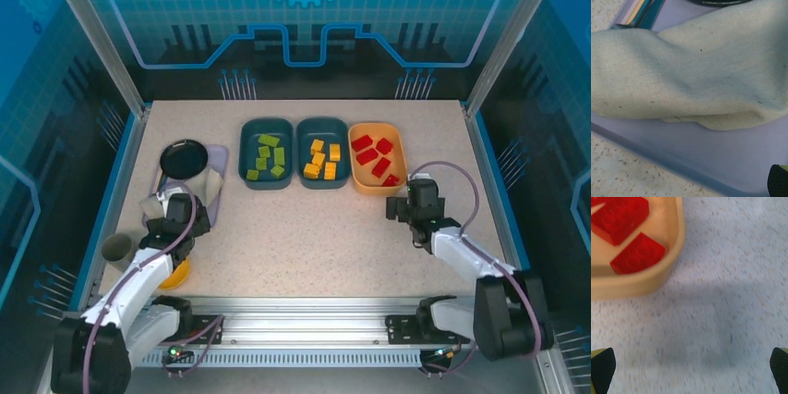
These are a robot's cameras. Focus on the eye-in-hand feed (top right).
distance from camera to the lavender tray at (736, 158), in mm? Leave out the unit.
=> 171
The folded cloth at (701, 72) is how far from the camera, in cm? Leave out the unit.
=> 17.2
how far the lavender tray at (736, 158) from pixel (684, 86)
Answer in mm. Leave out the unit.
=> 76
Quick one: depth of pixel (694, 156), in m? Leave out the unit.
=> 0.173
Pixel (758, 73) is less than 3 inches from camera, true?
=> No
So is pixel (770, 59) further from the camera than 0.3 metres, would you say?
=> No
